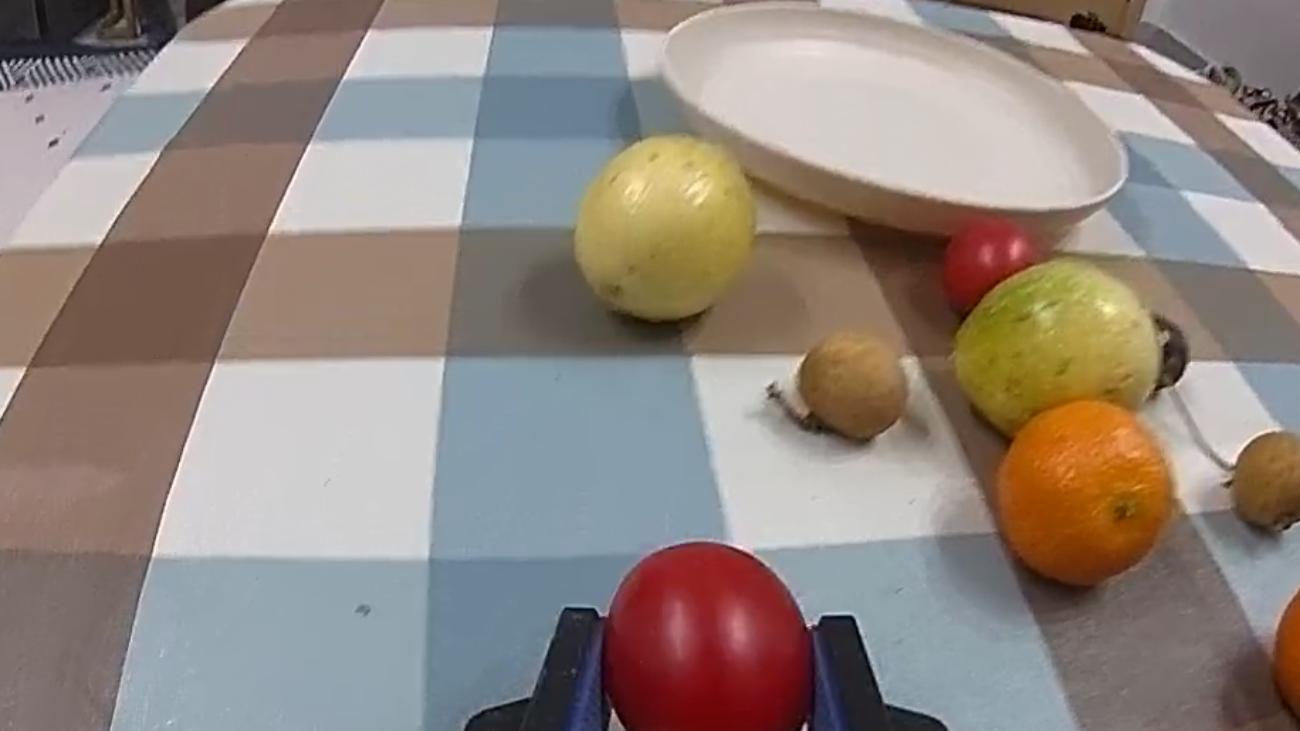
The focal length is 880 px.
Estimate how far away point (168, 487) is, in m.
0.211
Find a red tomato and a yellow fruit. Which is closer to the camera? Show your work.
Red tomato: at (707, 676), depth ≈ 11.2 cm
Yellow fruit: at (662, 226), depth ≈ 25.0 cm
Depths: 11.2 < 25.0
Closer to the camera: red tomato
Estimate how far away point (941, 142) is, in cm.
41.4
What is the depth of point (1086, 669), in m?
0.208
